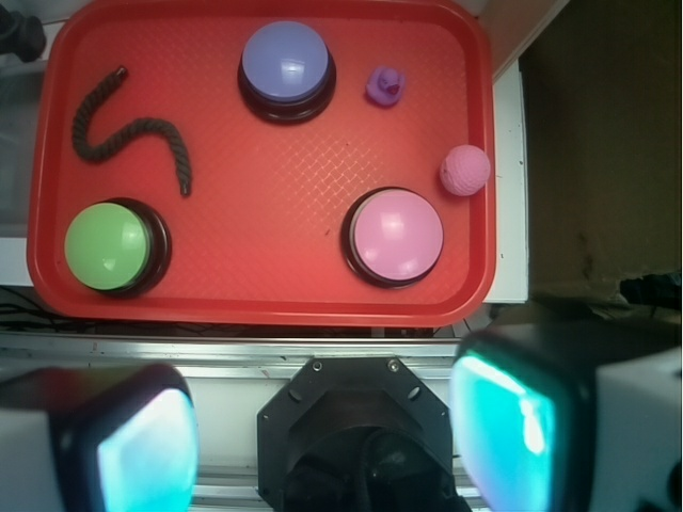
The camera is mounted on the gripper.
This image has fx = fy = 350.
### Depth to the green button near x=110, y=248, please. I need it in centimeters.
26.0cm

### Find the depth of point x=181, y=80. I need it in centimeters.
30.1cm

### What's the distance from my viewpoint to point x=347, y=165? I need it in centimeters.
29.9cm

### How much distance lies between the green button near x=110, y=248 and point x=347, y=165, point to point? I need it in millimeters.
199mm

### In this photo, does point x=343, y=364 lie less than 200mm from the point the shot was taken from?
no

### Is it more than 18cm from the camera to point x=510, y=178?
yes

